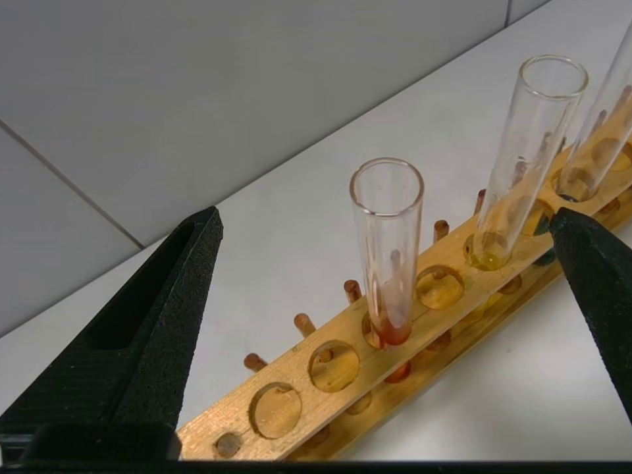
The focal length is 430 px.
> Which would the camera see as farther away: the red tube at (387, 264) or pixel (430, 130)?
pixel (430, 130)
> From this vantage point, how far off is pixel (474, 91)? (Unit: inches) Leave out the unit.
14.4
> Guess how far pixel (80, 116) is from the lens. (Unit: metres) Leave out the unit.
0.264
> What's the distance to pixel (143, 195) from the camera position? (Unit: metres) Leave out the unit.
0.325
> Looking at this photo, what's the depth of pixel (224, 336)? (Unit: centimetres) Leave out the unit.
30.0
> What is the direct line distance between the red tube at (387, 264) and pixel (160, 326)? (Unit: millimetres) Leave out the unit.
63
